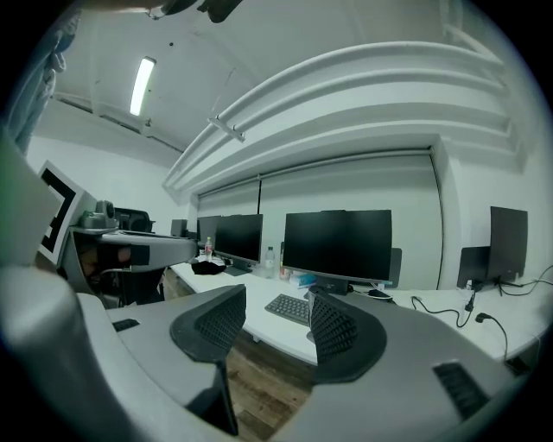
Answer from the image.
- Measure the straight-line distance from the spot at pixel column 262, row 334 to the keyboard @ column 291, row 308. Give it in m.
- Roughly 0.162 meters in a straight line.
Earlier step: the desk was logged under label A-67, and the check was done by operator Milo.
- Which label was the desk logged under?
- The desk was logged under label A-67.
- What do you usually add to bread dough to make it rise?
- Yeast
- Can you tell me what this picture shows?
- It's a wide-angle view of an office with white desks, black monitors, a keyboard and bottles, with pipes running along the wall above and the dark tips of a gripper in front.
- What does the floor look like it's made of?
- It looks like wooden planks, or something made to look like wood.
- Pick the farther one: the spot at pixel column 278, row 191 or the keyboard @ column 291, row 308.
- The spot at pixel column 278, row 191 is deeper.
